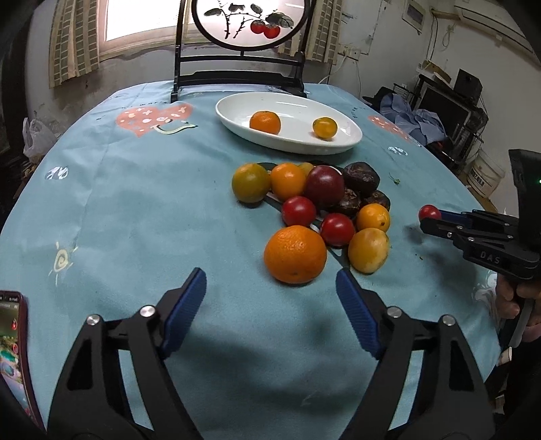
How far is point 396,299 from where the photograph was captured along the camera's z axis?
0.15 m

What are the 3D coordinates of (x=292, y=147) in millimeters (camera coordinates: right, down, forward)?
(28, -84, 250)

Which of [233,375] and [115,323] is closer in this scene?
[115,323]

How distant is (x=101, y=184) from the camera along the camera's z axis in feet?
0.60

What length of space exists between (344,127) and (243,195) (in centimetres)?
28.5

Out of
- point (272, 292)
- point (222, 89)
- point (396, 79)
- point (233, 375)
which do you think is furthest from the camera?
point (396, 79)

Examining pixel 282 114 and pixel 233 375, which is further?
pixel 282 114

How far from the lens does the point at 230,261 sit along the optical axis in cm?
15.6

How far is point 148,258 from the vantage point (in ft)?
0.47

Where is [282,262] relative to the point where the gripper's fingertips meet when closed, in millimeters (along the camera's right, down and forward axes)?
(8, -4, 0)

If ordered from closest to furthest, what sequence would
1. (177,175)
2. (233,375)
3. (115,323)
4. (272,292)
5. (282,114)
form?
(115,323) < (233,375) < (272,292) < (177,175) < (282,114)

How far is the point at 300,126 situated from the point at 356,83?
123.5 cm

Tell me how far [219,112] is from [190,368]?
12.74 inches

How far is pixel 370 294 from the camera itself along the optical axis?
3.21 inches

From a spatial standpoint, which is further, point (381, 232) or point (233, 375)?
point (381, 232)

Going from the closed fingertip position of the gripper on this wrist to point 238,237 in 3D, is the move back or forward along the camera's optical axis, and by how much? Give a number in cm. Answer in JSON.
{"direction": "forward", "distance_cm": 4.2}

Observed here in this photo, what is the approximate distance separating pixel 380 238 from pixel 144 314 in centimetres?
16.6

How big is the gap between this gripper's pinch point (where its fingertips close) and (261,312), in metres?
0.03

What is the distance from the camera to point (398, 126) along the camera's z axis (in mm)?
931

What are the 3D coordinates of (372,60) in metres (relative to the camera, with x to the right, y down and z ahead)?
(0.722, -1.085, 1.033)

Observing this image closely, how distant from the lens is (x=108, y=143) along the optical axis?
238 mm

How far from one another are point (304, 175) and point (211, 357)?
0.587 ft

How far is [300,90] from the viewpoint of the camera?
0.51m

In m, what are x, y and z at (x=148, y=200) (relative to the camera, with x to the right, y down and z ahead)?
(-0.122, -0.014, 0.183)

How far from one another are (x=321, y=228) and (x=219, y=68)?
112.6 cm

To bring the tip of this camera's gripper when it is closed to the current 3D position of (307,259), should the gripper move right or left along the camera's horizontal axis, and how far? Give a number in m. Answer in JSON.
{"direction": "right", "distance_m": 0.024}

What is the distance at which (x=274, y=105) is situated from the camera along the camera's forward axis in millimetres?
404
